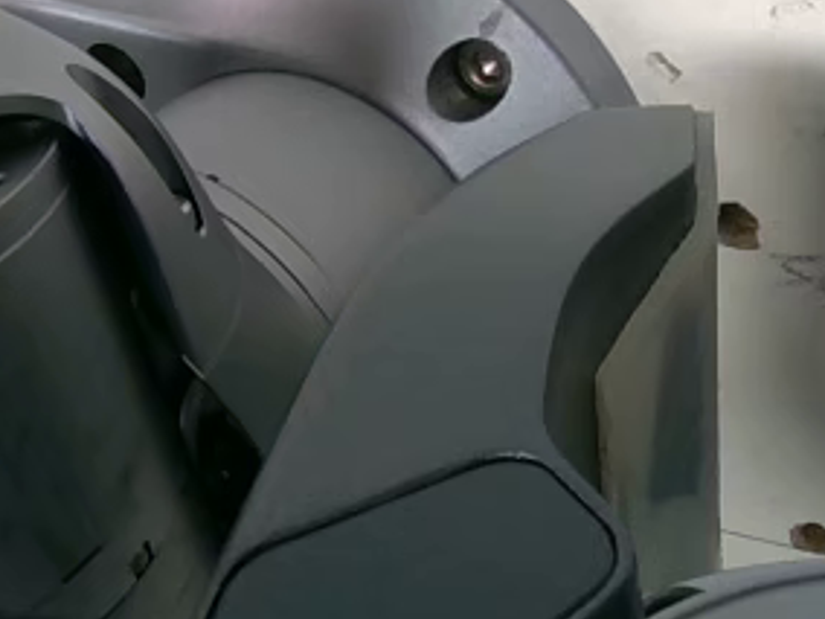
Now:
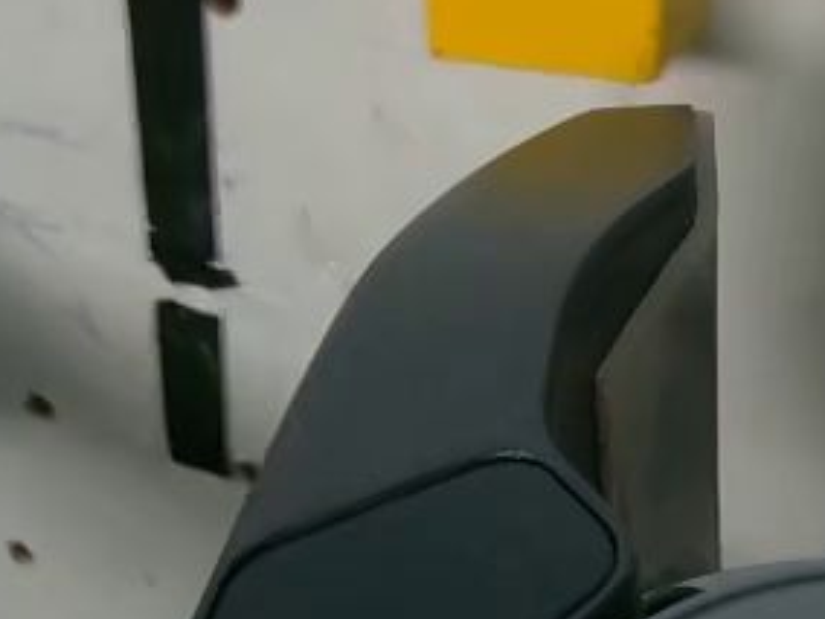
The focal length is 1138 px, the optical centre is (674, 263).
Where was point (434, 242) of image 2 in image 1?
on the gripper
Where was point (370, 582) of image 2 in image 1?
on the gripper
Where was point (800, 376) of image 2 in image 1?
out of view
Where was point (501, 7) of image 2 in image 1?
out of view
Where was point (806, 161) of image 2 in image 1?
out of view
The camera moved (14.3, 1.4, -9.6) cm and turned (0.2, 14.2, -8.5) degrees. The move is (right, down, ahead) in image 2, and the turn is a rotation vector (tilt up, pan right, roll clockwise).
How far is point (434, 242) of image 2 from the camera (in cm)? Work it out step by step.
Same point in image 1: it moves with the camera, so can't triangulate
Depth ≈ 9.6 cm
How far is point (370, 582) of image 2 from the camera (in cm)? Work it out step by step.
Same point in image 1: it moves with the camera, so can't triangulate
Depth ≈ 6.9 cm
